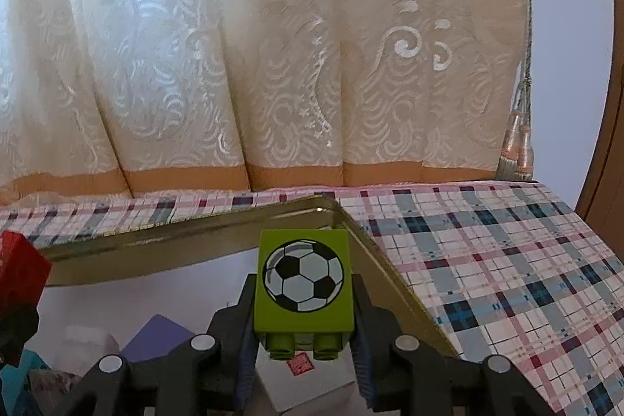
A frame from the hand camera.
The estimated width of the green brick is 0.031 meters.
